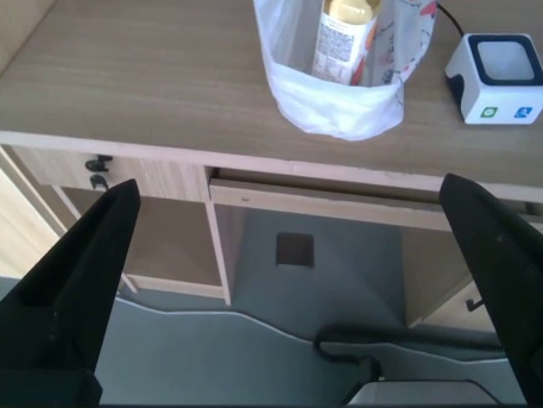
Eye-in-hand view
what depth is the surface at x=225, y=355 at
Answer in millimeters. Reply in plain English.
It's about 1020 mm away.
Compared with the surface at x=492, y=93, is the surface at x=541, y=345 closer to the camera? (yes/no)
yes
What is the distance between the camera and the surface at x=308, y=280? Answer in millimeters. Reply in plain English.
Maybe 1136 mm.
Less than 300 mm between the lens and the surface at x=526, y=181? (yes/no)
no
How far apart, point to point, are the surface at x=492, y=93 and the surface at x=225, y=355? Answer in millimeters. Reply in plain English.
Roughly 841 mm in a straight line.
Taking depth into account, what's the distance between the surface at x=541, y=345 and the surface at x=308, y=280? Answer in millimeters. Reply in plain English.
About 1065 mm, straight-line.
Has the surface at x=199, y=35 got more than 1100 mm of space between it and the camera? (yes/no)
no
